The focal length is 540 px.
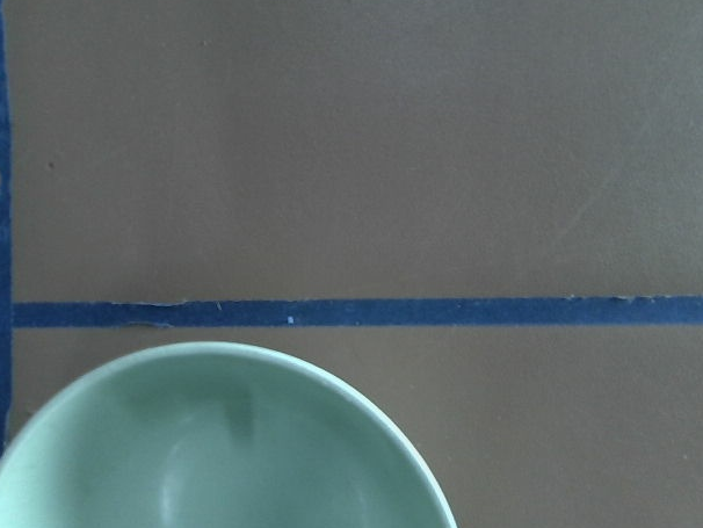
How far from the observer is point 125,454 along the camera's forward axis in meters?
0.180

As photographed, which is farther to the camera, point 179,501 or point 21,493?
point 179,501

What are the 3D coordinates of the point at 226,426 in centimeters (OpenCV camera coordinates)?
(-4.4, 5.7, 18.9)

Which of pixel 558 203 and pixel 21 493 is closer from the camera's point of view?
pixel 21 493

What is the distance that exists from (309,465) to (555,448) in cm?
8.7

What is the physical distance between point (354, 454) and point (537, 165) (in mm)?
121

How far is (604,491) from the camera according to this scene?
0.620 feet

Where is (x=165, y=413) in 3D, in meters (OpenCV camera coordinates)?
(-0.063, 0.051, 0.182)

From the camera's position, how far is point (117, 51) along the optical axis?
0.203 m

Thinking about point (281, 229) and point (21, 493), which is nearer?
point (21, 493)

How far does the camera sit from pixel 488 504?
0.629 feet

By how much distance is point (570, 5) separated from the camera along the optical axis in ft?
0.627

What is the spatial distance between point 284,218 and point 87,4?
0.113 metres

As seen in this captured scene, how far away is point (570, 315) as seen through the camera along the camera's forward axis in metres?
0.190

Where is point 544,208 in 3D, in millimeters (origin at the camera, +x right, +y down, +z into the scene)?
(69, -20, 191)

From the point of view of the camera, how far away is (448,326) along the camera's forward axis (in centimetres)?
19.3

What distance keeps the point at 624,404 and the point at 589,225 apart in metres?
0.064

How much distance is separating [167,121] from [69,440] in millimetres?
116

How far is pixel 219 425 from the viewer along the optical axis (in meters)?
0.189

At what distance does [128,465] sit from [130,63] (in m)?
0.147

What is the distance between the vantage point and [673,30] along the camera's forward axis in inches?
7.42
